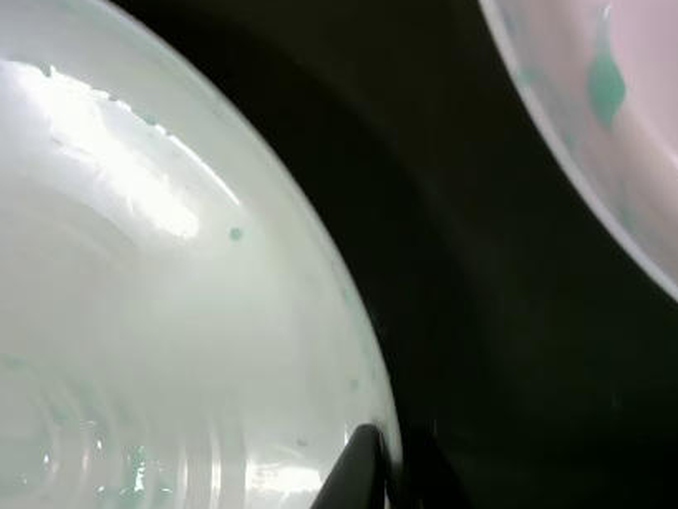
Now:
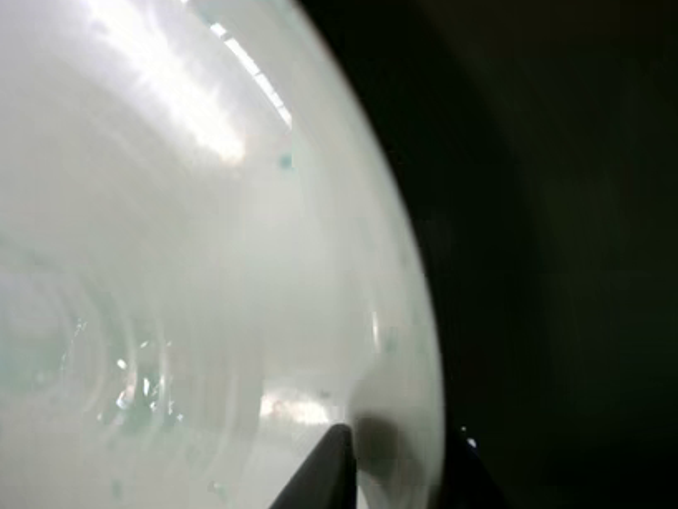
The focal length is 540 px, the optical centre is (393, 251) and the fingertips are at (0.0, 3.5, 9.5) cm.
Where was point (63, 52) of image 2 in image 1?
[23, 167]
